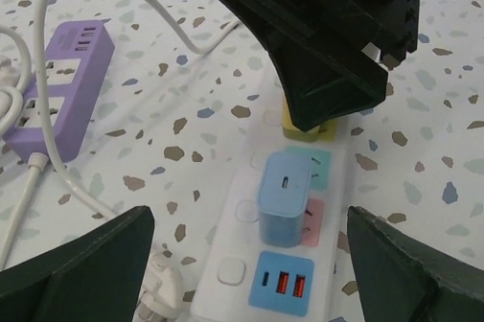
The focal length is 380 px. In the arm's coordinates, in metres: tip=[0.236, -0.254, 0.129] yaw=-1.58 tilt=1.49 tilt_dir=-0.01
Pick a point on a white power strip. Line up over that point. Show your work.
White power strip: pixel (221, 308)
Where the gripper would land: (266, 286)
Error right in the picture ≈ -0.026 m
Error up in the picture ≈ -0.011 m
Picture right, in the arm's axes = (cos(yaw), sin(yaw)) = (cos(-1.58), sin(-1.58)) = (-0.009, -1.000)
Picture up, in the arm's axes = (-sin(yaw), cos(yaw)) = (1.000, -0.009)
Move = error right × picture right + error up × picture up = -0.026 × (-0.009, -1.000) + (-0.011) × (1.000, -0.009) = (-0.011, 0.026) m
Goal = tip + move = (0.236, -0.254) + (-0.011, 0.026) = (0.225, -0.228) m
Length of the move = √((-0.011)² + 0.026²) = 0.028 m
Already lined up (within 0.02 m)? 0.028 ≥ 0.02, so no
